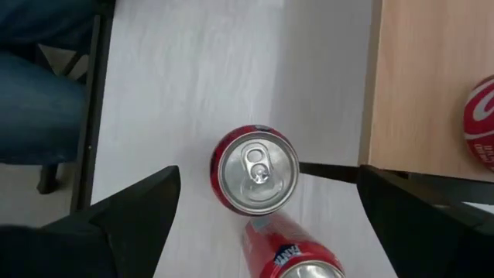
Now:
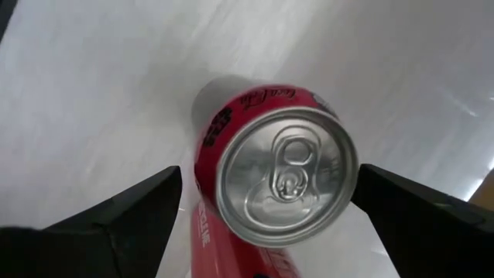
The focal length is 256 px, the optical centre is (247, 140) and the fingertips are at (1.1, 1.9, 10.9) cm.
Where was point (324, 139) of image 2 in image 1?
[272, 145]
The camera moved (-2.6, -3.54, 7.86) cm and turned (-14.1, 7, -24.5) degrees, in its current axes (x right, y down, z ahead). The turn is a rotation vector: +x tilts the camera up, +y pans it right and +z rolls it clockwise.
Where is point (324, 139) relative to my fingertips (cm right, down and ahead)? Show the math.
Same point in image 1: (272, 145)
Lens distortion: small
Without the rotation = (272, 145) rotated by (14.1, -7, 24.5) degrees = (251, 87)
Disparity in x = 251 - 324 = -73 px
Pixels from centre = 251 - 247 = 4 px
Depth = (focal length × move right - pixels from centre × move ahead) / disparity = (256 × (-2.6) - 4 × 7.86) / (-73) = (-665.6 - 31.44) / (-73) = -697.04 / (-73) = 9.5 cm
Right of the camera = (x - centre x) × depth / focal length = (324 - 247) × 9.5 / 256 = 2.9 cm
Down from the camera = (y - centre y) × depth / focal length = (139 - 140) × 9.5 / 256 = 0.0 cm
From the fingertips = (right, down, depth) - fingertips = (2.9, 0.0, 9.5) - (1.1, 1.9, 10.9) = (1.8, -1.9, -1.4) cm
Is that point where the fingertips would close? no
